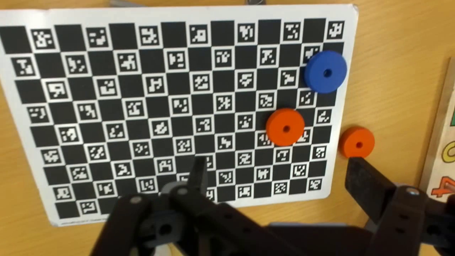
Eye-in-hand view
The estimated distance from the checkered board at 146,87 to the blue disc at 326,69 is 16.3 centimetres.
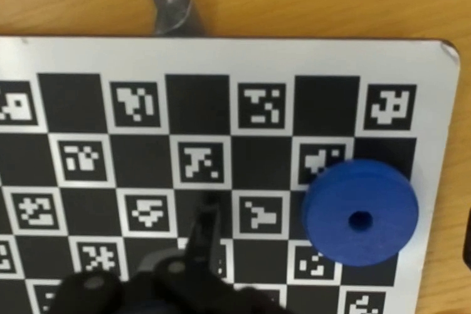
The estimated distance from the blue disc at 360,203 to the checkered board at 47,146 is 10.4 centimetres.
